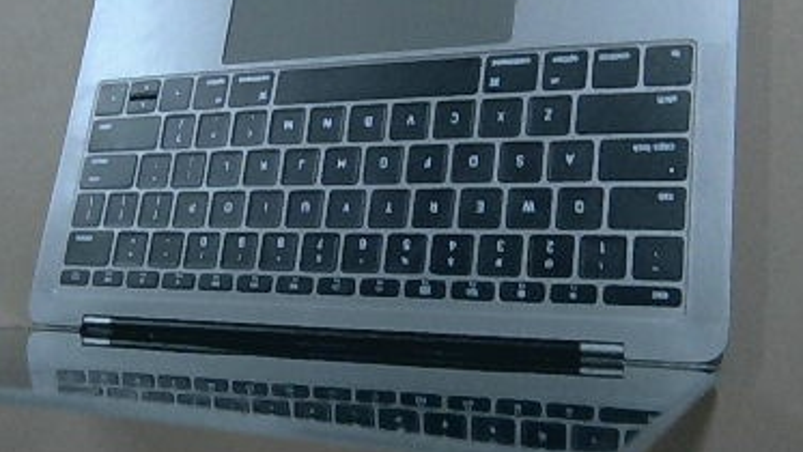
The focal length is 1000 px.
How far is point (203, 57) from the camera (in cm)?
46.4
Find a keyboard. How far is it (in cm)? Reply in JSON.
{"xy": [506, 175], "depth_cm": 38.3}
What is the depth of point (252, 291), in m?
0.416
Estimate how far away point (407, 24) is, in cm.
42.2
